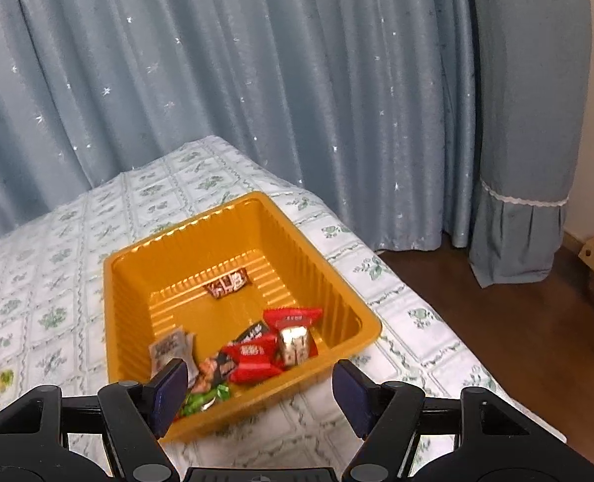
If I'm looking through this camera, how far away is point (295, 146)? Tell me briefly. Point (295, 146) is at a depth of 110.1 centimetres.
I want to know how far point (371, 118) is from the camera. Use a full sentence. The distance from the camera to point (371, 118) comes out to 120.4 centimetres.
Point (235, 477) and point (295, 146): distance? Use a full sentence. The vector from point (235, 477) to point (295, 146) has a length of 109.8 centimetres.
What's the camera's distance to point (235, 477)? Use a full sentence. The distance from the camera to point (235, 477) comes out to 5.2 centimetres.
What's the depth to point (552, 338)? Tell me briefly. The range from the camera to point (552, 338) is 110.3 centimetres.
